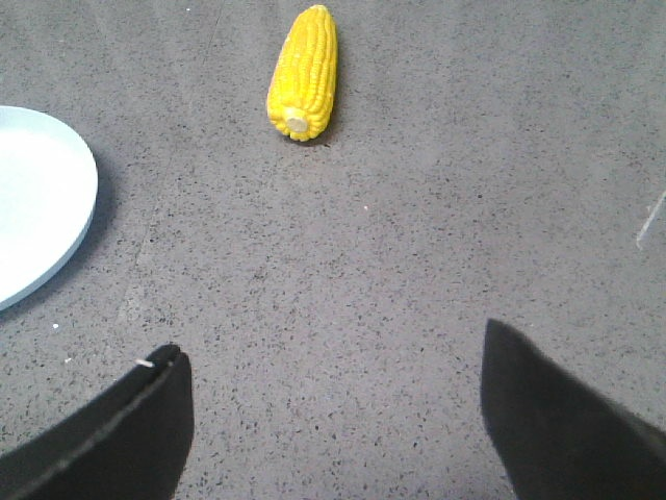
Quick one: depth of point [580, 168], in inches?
15.3 inches
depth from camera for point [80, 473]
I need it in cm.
6.9 centimetres
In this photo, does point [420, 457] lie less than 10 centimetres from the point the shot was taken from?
no
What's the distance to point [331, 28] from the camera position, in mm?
464 millimetres
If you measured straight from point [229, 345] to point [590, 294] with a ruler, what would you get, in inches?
8.8 inches
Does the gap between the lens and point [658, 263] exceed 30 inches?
no
